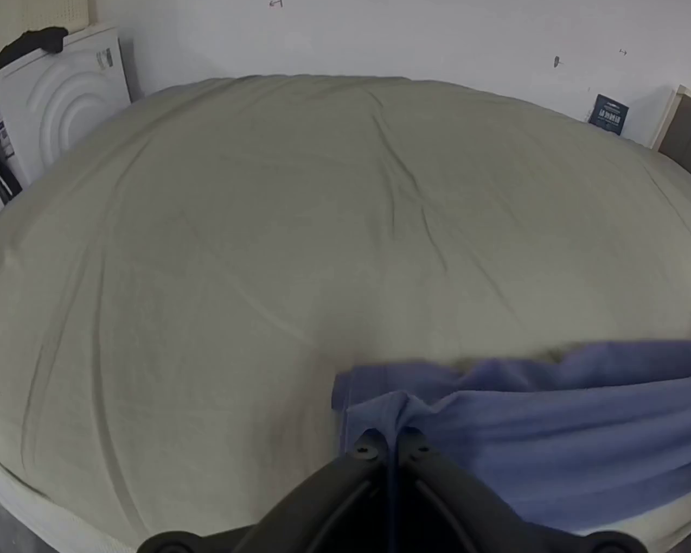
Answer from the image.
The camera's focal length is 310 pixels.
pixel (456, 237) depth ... 29.3 centimetres
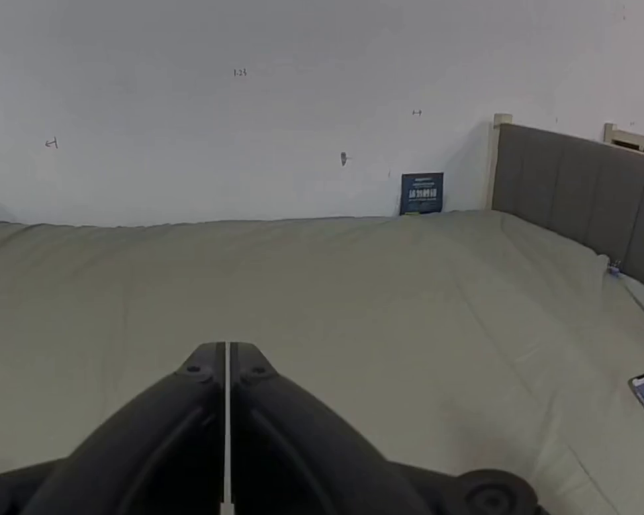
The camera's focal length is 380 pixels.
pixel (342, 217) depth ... 125.6 centimetres
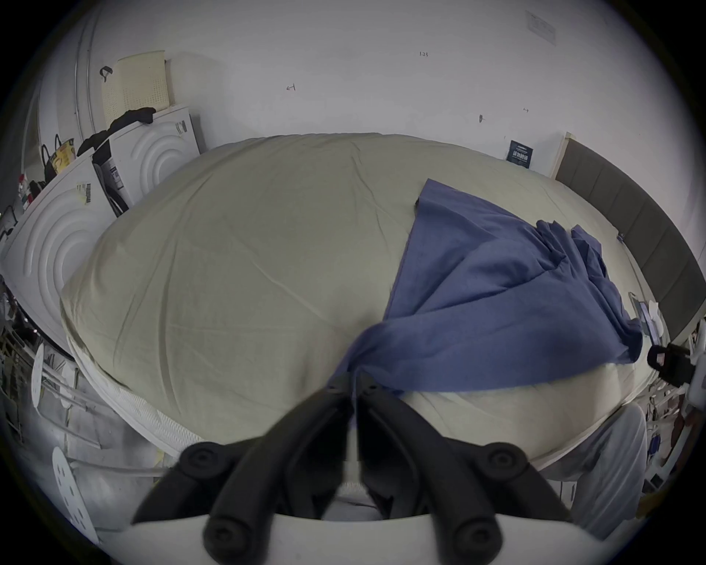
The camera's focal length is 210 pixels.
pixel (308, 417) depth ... 6.5 centimetres
